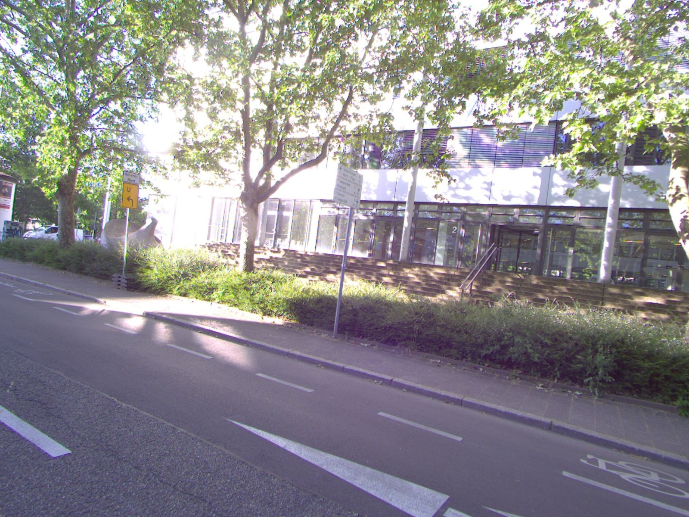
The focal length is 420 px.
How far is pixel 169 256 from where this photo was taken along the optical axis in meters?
13.0

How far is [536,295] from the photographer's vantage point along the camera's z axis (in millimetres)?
14286

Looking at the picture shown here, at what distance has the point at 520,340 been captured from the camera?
7.36 metres

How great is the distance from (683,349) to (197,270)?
11.8 meters

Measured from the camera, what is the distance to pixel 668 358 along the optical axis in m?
6.50

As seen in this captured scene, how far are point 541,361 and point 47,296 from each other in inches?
456

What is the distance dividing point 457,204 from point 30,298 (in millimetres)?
17932

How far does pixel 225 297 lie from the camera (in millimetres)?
11316

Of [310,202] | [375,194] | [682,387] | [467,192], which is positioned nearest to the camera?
[682,387]

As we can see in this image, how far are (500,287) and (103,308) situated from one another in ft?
40.8

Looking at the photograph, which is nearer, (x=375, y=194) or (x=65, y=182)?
(x=65, y=182)

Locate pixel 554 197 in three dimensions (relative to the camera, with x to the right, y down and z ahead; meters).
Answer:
(9.37, -2.60, 19.19)

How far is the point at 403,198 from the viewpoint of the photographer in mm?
22890

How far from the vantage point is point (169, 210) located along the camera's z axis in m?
33.0

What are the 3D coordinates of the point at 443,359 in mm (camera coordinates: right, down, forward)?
(1894, 1867, 8118)

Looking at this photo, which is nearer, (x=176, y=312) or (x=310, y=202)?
(x=176, y=312)

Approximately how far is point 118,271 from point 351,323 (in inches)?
343

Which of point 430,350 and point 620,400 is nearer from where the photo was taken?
point 620,400

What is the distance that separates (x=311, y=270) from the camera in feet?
61.1

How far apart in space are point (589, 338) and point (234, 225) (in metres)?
26.9

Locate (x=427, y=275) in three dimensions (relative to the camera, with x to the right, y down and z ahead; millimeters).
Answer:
(3276, 642, 16869)

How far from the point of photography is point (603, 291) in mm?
14204

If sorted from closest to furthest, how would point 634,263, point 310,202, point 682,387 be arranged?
point 682,387, point 310,202, point 634,263
